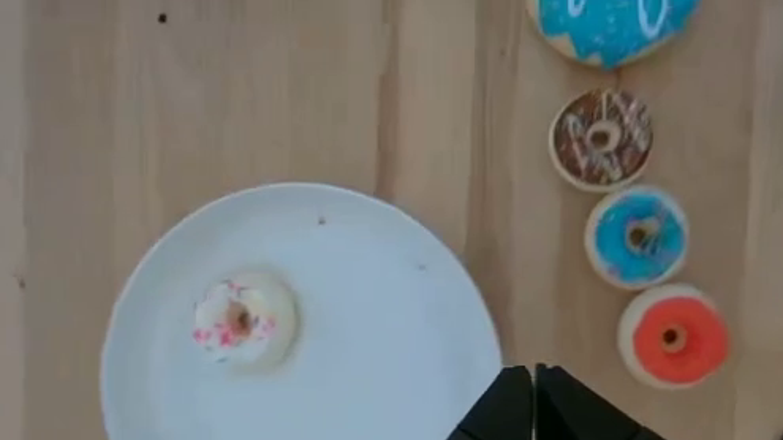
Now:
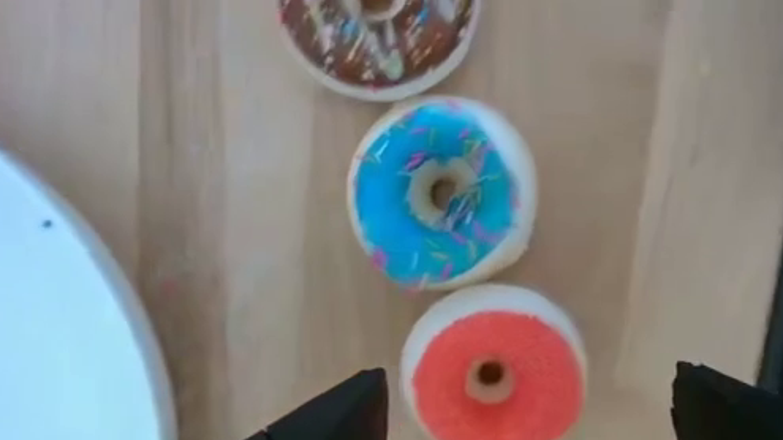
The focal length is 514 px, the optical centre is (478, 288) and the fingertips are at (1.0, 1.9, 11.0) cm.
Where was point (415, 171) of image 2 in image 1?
[627, 227]
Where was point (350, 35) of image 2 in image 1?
[594, 162]
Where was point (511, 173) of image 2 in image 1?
[679, 224]
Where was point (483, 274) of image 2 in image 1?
[666, 279]
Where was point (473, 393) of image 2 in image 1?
[663, 346]
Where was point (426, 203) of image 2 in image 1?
[629, 241]
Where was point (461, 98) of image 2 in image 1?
[648, 186]
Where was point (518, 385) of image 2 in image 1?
[688, 340]
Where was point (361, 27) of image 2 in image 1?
[600, 157]
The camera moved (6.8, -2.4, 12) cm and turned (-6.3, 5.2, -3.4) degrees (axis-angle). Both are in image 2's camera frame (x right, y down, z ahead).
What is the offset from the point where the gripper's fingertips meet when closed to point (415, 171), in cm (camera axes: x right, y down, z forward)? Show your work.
In image 1: (627, 227)
Lens distortion: small
Corrected for the turn = (627, 227) rotated by (6.3, -5.2, 3.4) degrees = (585, 178)
Disparity in x = 585 − 415 = 170 px
Pixels from centre = 585 − 478 = 107 px
Depth = (focal length × move right − pixels from centre × move ahead) ÷ disparity = (514 × 6.8 − 107 × 12) ÷ 170 = (3495.2 − 1284) ÷ 170 = 2211.2 ÷ 170 = 13.0 cm
Right of the camera = (x − centre x) × depth ÷ focal length = (415 − 478) × 13.0 ÷ 514 = -1.6 cm
Down from the camera = (y − centre y) × depth ÷ focal length = (171 − 288) × 13.0 ÷ 514 = -3.0 cm
From the fingertips = (right, down, depth) − fingertips = (-1.6, -3.0, 13.0) − (1.0, 1.9, 11.0) = (-2.6, -4.9, 2.0) cm
Between the fingers? no
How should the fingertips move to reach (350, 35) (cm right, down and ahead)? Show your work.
In image 1: (594, 162)
Lens distortion: small
Corrected for the turn = (594, 162) rotated by (6.3, -5.2, 3.4) degrees = (558, 109)
Disparity in x = 558 − 350 = 208 px
Pixels from centre = 558 − 478 = 80 px
Depth = (focal length × move right − pixels from centre × move ahead) ÷ disparity = (514 × 6.8 − 80 × 12) ÷ 208 = (3495.2 − 960) ÷ 208 = 2535.2 ÷ 208 = 12.2 cm
Right of the camera = (x − centre x) × depth ÷ focal length = (350 − 478) × 12.2 ÷ 514 = -3.0 cm
Down from the camera = (y − centre y) × depth ÷ focal length = (35 − 288) × 12.2 ÷ 514 = -6.0 cm
From the fingertips = (right, down, depth) − fingertips = (-3.0, -6.0, 12.2) − (1.0, 1.9, 11.0) = (-4.0, -7.9, 1.2) cm
Between the fingers? no
